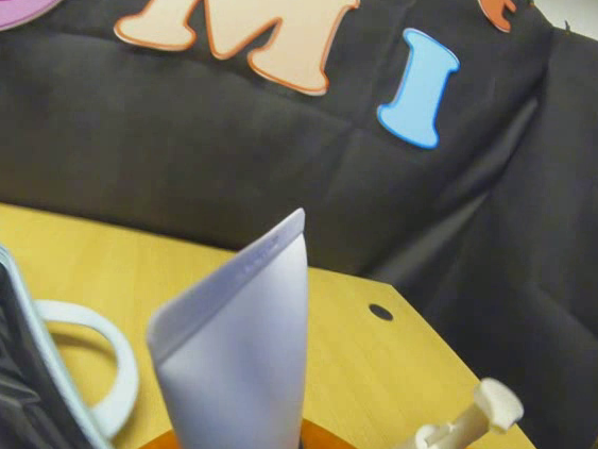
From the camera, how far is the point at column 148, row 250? 18.7 in from the camera.
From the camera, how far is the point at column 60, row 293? 11.7 in from the camera.
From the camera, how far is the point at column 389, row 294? 28.4 in from the camera.
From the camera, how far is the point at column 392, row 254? 29.9 in from the camera.
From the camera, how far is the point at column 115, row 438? 6.5 in from the camera.
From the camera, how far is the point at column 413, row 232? 29.6 in from the camera.
